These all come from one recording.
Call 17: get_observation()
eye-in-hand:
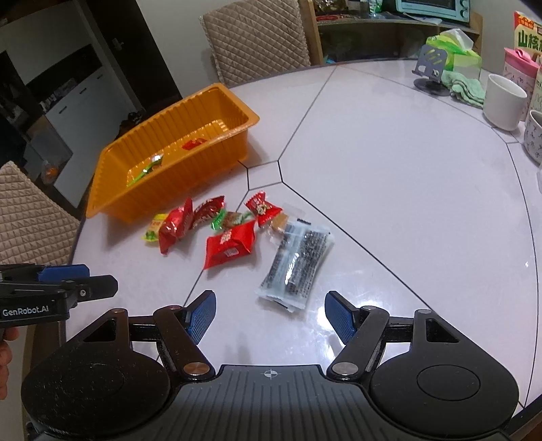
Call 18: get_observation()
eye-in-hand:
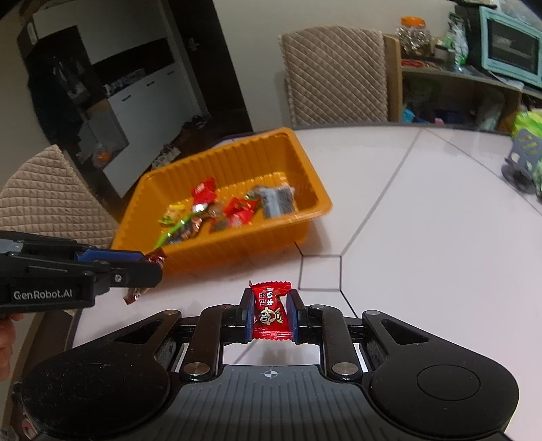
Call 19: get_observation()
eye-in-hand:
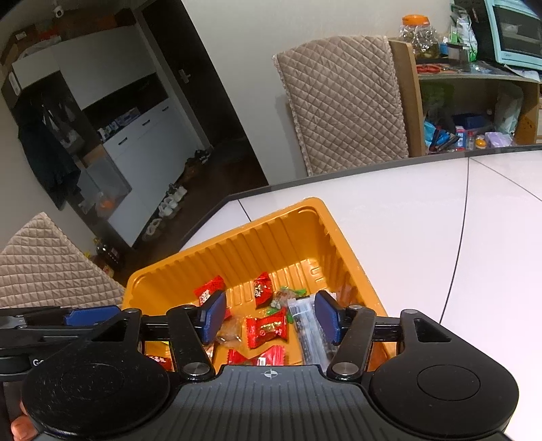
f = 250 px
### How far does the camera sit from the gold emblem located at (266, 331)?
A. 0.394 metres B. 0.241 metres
B. 0.241 metres

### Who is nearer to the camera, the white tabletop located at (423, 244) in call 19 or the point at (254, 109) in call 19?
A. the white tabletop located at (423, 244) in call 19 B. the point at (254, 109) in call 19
A. the white tabletop located at (423, 244) in call 19

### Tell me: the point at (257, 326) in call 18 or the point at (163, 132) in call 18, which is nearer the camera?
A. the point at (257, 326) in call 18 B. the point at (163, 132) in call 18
A. the point at (257, 326) in call 18

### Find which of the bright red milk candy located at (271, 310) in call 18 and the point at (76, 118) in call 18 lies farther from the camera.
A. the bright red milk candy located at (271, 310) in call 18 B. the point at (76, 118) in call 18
B. the point at (76, 118) in call 18

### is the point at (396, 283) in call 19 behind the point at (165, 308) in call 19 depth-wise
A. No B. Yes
A. No

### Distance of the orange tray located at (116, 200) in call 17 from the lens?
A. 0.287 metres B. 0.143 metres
A. 0.287 metres

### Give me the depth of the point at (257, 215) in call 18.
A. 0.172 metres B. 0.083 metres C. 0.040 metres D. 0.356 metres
D. 0.356 metres

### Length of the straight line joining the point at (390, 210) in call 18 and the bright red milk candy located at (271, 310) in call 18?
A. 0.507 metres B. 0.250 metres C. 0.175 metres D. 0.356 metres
B. 0.250 metres

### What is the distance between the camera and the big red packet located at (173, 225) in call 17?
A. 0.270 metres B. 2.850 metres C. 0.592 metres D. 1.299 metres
A. 0.270 metres

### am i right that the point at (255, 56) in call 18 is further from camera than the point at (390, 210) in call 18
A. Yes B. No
A. Yes

